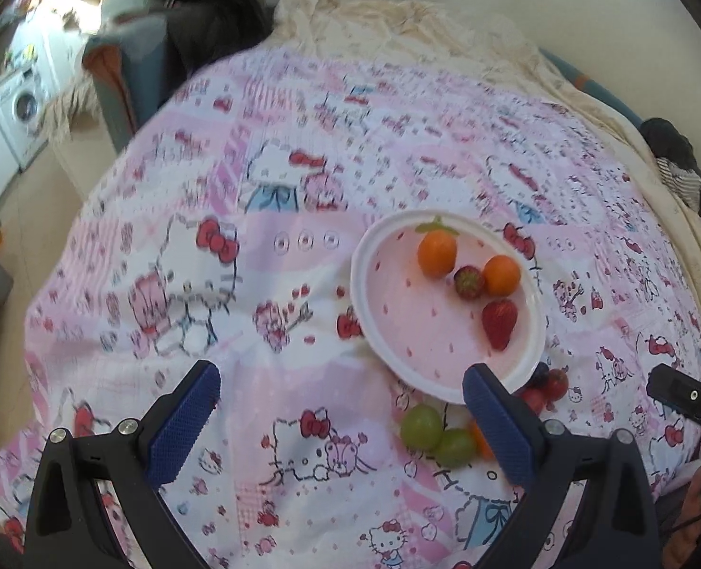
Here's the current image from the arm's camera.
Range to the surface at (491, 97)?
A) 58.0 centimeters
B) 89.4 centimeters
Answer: A)
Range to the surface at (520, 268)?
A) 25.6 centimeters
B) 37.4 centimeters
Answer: A)
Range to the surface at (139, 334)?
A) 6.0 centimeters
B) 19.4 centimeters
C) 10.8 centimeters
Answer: B)
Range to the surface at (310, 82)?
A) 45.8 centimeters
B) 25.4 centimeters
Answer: A)
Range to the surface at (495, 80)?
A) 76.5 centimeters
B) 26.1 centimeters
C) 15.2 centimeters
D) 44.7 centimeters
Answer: A)
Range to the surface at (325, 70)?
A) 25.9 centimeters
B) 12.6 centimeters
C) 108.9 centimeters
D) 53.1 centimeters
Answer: D)
